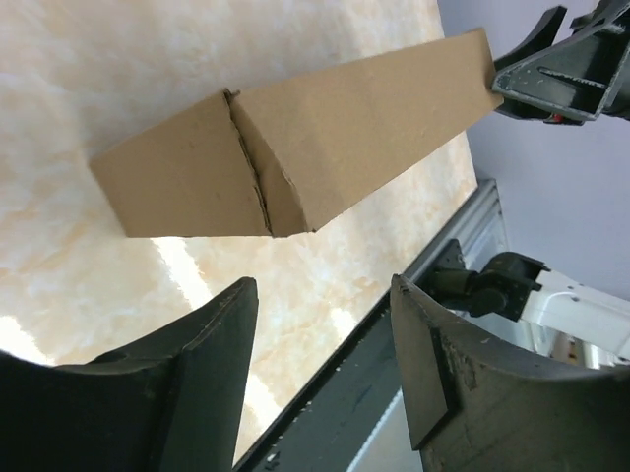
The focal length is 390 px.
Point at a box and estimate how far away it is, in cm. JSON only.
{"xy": [272, 159], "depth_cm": 14.7}
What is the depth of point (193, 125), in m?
0.165
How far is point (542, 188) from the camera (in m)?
0.731
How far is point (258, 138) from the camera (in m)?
0.145
